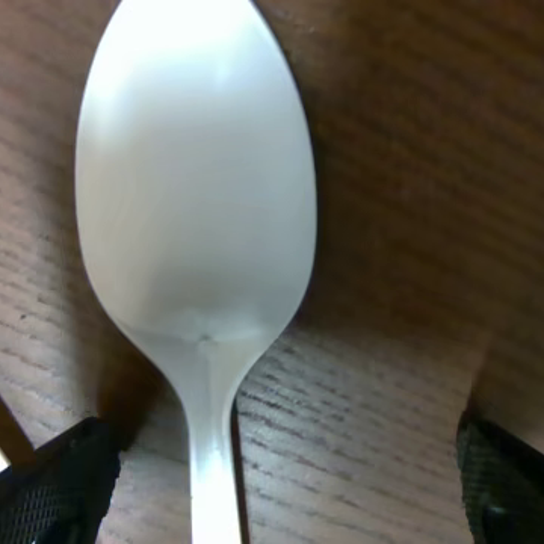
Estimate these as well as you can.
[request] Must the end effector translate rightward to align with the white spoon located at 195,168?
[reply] Nope.
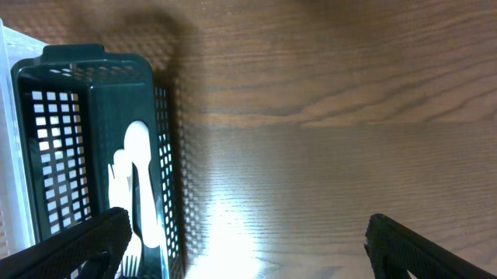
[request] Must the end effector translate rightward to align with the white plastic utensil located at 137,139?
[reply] Nope.
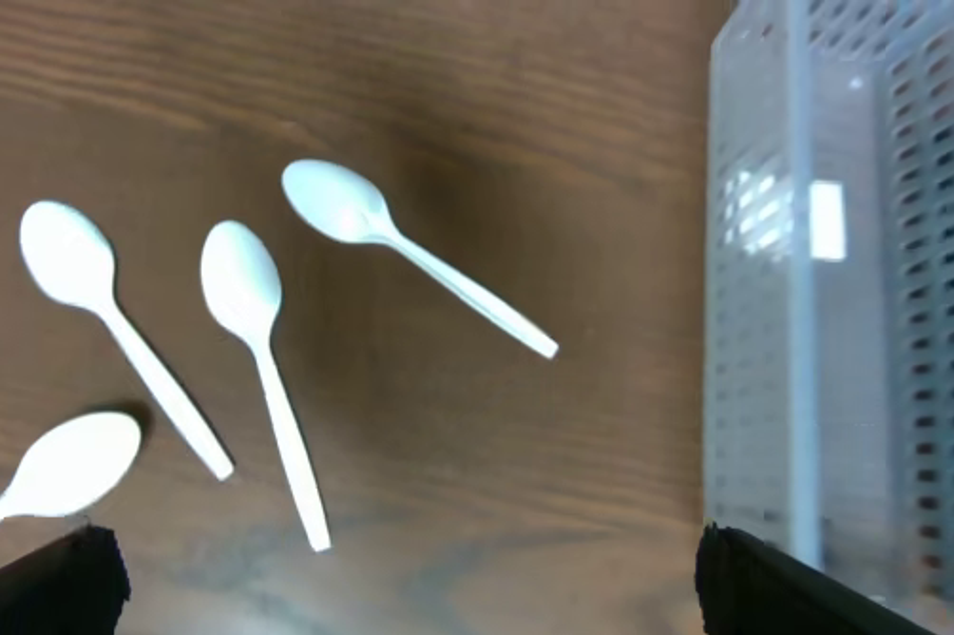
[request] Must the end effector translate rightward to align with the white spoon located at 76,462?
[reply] Nope.
